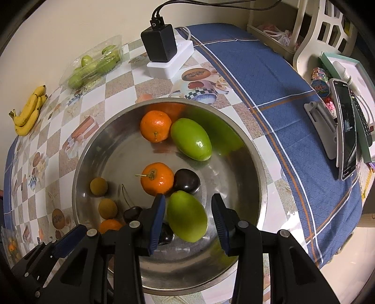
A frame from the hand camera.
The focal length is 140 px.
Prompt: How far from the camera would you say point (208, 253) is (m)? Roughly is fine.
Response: 0.14

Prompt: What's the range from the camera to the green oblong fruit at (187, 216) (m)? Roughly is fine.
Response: 0.12

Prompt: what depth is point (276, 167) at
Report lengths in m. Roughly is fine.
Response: 0.16

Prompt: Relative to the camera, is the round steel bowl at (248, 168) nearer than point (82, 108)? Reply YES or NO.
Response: YES

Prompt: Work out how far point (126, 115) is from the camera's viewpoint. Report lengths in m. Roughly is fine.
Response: 0.17

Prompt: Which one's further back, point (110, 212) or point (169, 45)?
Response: point (169, 45)

